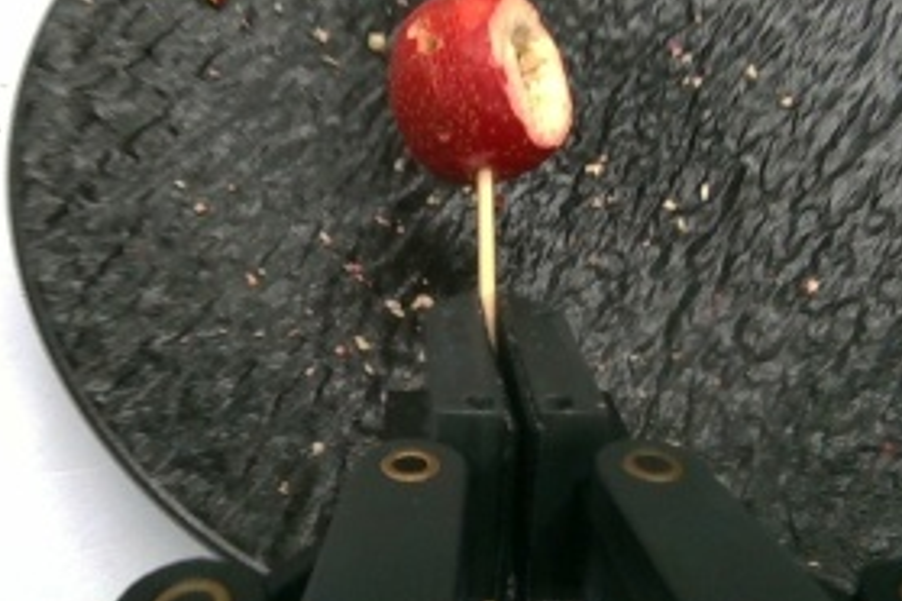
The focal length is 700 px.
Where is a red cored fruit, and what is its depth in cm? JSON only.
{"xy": [476, 69], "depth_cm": 9.5}
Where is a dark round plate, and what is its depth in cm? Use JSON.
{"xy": [767, 234], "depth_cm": 15.3}
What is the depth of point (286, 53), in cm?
15.7
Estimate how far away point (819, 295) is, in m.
0.15
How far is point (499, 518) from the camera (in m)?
0.08
